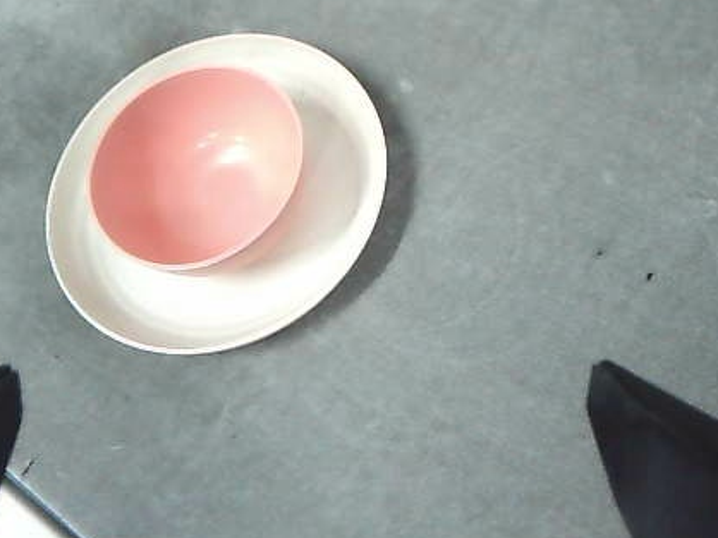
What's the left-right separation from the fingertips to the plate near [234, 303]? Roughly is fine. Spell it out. Left: four centimetres.
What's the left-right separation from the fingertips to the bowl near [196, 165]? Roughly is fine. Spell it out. Left: six centimetres.
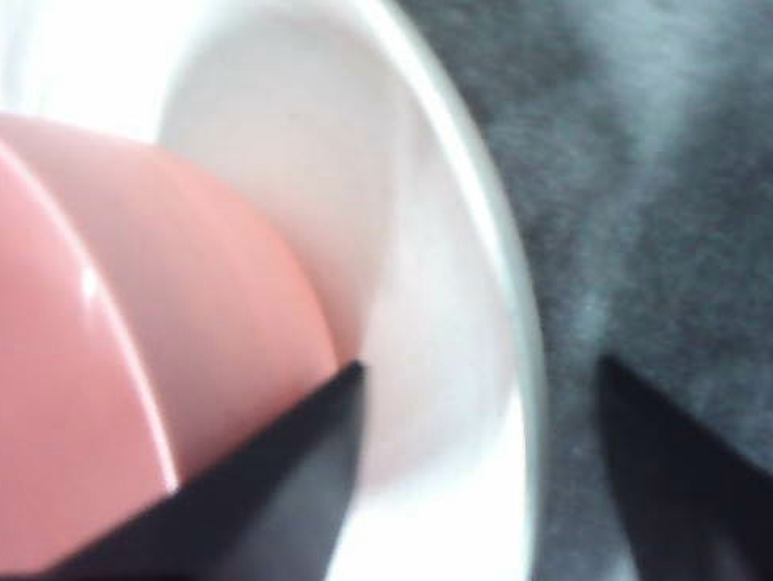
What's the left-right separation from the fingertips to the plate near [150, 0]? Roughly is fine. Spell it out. Left: seven centimetres.
